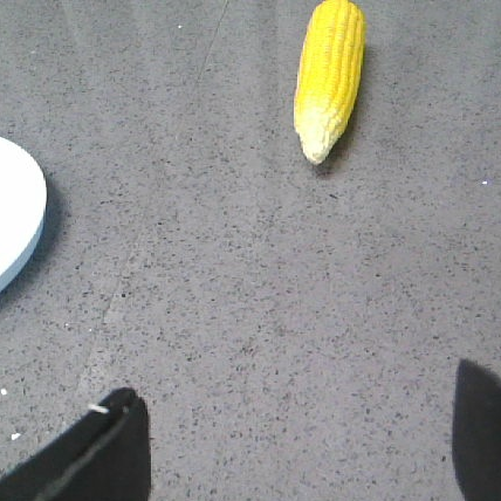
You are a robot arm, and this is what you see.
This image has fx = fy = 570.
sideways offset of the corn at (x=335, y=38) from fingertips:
2.6 cm right
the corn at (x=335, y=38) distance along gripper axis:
37.6 cm
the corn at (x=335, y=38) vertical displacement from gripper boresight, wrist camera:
8.0 cm up
